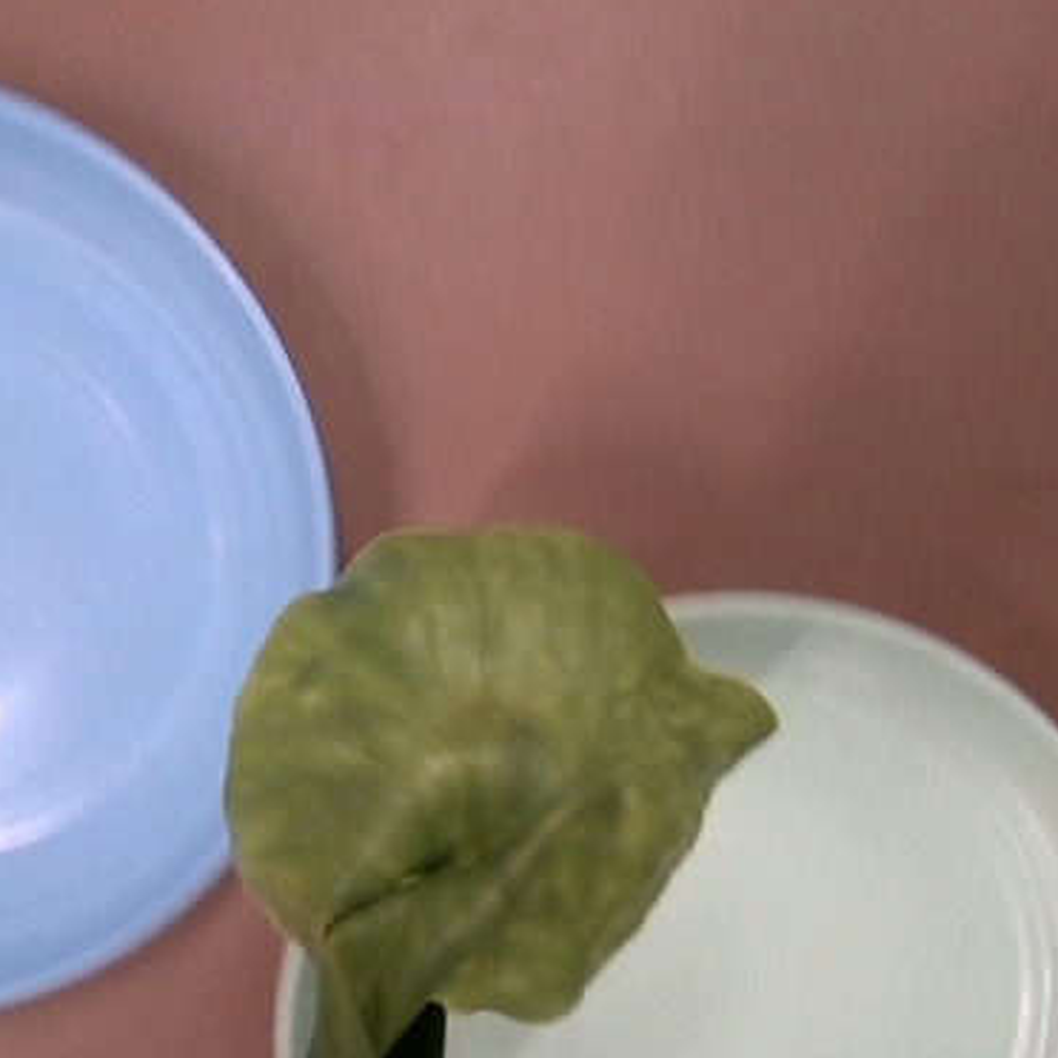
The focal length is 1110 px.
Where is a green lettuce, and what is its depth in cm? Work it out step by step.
Pixel: (483, 737)
Opposite edges: (292, 938), (655, 592)
Span in pixels = sqrt((655 - 292)^2 + (938 - 592)^2) = 501 px
True span ≈ 6.5 cm
Distance = focal length * true span / span in pixels = 1110 * 6.5 / 501 = 14.4 cm
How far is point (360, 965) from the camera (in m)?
0.133
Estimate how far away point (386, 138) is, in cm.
24.8
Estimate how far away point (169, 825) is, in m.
0.248
